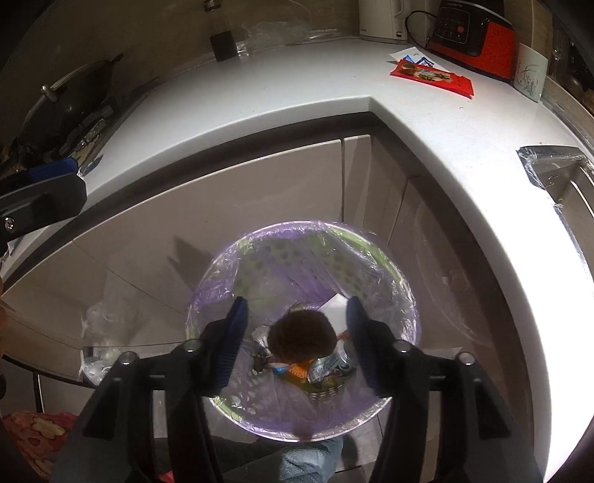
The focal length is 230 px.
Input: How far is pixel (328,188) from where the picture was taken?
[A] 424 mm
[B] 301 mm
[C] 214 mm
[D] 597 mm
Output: [B] 301 mm
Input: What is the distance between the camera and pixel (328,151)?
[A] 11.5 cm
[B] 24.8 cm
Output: [B] 24.8 cm
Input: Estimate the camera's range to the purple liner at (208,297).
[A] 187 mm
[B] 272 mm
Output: [B] 272 mm
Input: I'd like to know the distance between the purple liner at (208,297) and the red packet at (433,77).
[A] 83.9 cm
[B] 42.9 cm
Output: [B] 42.9 cm
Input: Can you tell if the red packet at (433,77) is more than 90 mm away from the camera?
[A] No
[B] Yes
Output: [B] Yes
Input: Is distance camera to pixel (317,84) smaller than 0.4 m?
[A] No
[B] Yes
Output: [B] Yes
